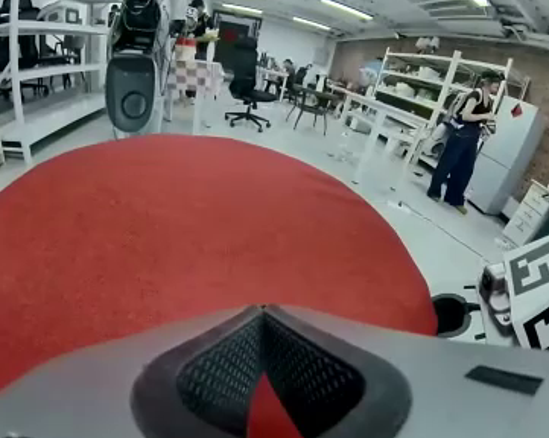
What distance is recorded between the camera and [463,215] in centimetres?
219.3

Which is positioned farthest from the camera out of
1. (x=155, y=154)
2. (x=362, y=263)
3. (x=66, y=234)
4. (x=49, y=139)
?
(x=49, y=139)

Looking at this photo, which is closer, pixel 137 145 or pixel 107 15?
pixel 137 145

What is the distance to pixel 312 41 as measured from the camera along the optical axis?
4577mm

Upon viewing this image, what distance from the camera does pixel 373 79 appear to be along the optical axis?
200.0 cm

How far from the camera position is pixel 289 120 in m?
3.652

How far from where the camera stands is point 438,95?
311.9 centimetres

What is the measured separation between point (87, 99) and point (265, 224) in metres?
2.996

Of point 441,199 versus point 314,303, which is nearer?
point 314,303

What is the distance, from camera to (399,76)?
3.764 meters

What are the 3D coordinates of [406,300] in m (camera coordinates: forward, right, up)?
(0.205, 0.129, -0.080)

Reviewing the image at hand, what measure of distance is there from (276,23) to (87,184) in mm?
6150

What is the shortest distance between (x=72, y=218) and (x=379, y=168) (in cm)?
301.8

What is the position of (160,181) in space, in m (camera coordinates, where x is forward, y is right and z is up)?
(0.258, -0.140, 0.045)

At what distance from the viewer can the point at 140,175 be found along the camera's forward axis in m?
0.257

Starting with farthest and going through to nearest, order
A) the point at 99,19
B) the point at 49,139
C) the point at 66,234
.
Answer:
the point at 99,19
the point at 49,139
the point at 66,234

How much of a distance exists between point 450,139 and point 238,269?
107.39 inches

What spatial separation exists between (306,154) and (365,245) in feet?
7.594

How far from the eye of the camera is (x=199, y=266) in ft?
0.591

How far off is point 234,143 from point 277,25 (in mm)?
5919

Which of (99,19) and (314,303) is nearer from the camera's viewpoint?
(314,303)

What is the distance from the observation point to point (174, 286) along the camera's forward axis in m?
0.159

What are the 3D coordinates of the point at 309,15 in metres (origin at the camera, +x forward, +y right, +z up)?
(4.225, 0.913, 4.749)
